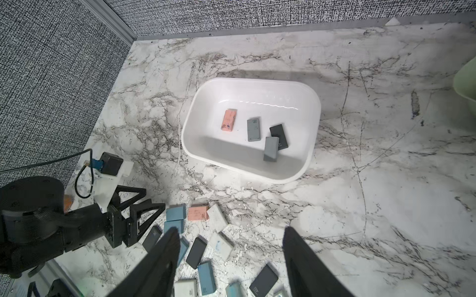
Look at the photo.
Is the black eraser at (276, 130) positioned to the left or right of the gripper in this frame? Right.
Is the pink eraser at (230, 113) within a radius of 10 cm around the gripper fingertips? nope
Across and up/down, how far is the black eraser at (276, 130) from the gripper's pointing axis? Right 8.6 cm; down 3.7 cm.
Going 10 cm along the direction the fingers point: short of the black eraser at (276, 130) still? yep
